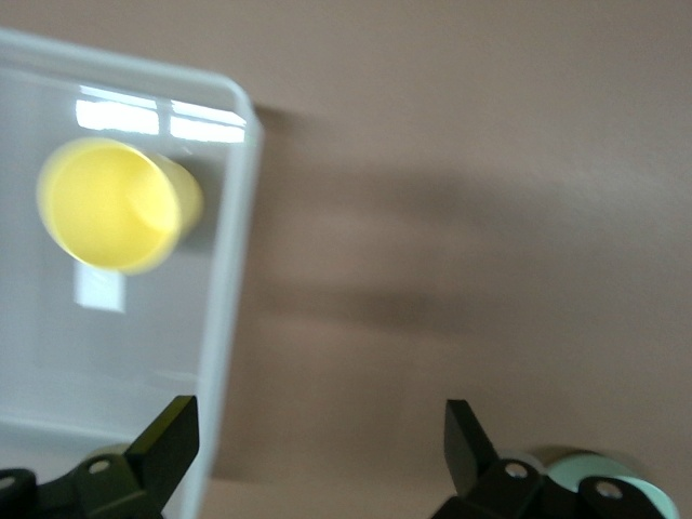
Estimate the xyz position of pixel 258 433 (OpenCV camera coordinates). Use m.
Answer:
(-0.082, 0.153, 0.377)

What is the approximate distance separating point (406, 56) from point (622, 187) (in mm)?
202

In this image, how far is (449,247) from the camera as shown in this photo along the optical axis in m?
0.342

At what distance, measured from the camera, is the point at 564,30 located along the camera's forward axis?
306mm

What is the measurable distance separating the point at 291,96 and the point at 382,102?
0.068m

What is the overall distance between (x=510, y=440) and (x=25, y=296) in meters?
0.441

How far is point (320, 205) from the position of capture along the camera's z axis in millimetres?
331

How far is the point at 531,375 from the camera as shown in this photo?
373 millimetres

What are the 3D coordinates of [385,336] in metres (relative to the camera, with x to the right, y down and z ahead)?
(0.031, 0.062, 0.359)

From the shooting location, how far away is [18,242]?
330mm

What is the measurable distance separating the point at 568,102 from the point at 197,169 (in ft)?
0.948

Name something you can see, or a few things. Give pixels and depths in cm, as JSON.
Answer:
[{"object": "bin", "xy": [233, 270], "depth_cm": 34.1}, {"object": "cup", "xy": [114, 203], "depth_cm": 29.4}]

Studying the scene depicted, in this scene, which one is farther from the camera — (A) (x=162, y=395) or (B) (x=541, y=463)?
(B) (x=541, y=463)

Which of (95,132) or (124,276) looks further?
(124,276)

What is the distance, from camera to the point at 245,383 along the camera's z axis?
14.38 inches

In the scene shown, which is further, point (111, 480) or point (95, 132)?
point (95, 132)

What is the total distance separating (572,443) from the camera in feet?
1.284

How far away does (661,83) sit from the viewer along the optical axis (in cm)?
31.8
